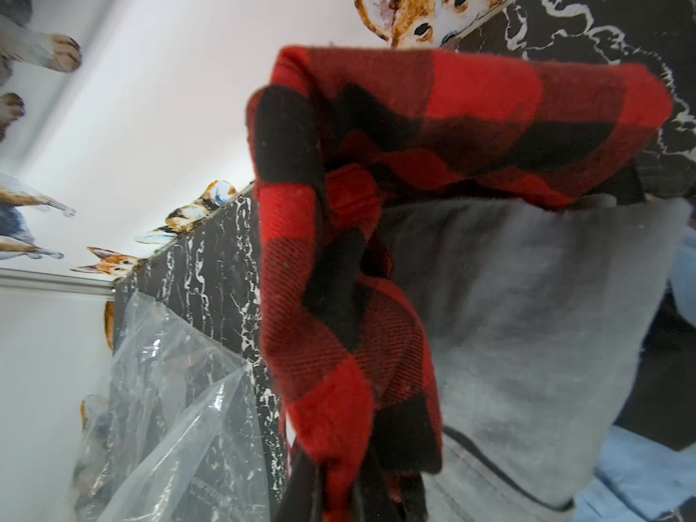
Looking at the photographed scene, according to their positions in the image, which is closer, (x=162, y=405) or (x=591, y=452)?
(x=591, y=452)

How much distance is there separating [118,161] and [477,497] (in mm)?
568

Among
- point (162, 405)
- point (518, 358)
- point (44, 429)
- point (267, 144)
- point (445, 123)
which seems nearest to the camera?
point (267, 144)

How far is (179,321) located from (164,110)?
0.361m

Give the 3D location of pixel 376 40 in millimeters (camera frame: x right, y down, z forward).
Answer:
(34, -249, 358)

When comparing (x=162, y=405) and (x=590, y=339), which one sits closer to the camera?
(x=590, y=339)

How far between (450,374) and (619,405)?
6.6cm

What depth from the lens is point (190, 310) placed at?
1.805 feet

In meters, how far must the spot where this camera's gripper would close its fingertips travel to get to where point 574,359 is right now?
0.101

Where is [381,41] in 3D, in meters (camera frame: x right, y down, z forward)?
(0.040, -0.249, 0.360)

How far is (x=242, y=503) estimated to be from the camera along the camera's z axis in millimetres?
375

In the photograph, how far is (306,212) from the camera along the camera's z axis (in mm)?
78

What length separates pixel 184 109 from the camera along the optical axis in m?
0.387

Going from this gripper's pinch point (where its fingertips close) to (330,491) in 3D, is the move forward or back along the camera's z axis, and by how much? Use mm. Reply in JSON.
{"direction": "back", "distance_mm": 26}

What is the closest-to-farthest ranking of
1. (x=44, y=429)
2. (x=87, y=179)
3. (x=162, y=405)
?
(x=87, y=179), (x=162, y=405), (x=44, y=429)

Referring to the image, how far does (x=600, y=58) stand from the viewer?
26.8 centimetres

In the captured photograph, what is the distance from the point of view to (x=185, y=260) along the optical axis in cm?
59.1

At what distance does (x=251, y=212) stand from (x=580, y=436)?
19.00 inches

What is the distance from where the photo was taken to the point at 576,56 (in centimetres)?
27.9

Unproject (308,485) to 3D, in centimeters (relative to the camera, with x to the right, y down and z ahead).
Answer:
(-1.0, 5.1, 7.0)

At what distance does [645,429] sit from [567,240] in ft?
0.313

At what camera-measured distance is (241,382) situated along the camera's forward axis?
41.5 cm

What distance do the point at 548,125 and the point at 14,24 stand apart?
453mm

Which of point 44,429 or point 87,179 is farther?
point 44,429

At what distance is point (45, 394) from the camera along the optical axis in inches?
24.63

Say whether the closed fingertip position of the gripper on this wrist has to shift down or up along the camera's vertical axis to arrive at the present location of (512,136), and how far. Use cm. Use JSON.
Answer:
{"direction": "up", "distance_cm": 9.5}

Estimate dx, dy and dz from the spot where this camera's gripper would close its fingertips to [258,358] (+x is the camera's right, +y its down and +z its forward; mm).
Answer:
(-131, 84, 334)
